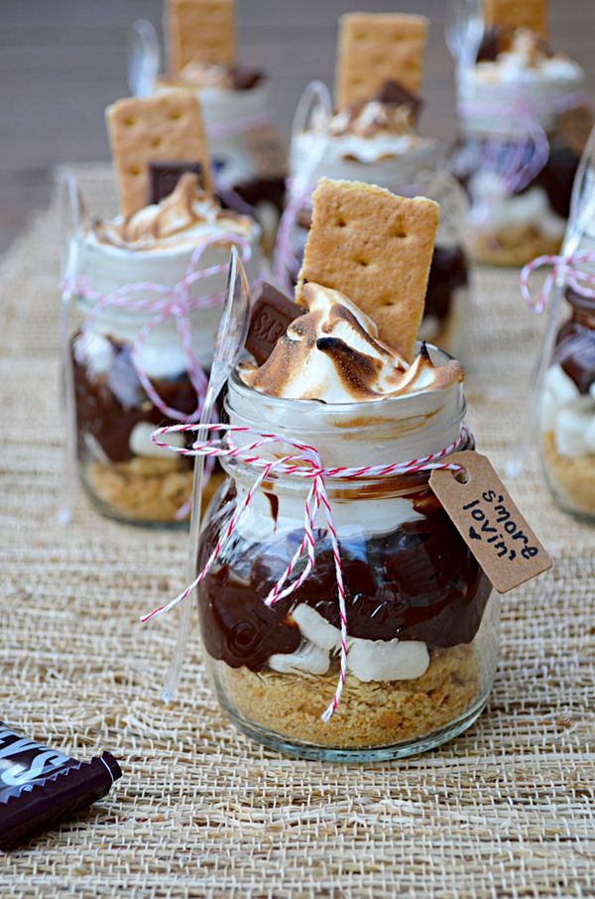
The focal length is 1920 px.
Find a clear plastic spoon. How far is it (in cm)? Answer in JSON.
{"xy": [217, 382], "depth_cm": 52.7}
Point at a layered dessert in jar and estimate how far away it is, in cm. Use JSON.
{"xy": [372, 517], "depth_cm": 51.1}
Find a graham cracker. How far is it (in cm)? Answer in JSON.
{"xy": [372, 253], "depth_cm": 53.4}
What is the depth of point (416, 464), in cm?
50.7
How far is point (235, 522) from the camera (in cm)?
53.1
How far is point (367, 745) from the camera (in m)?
0.521
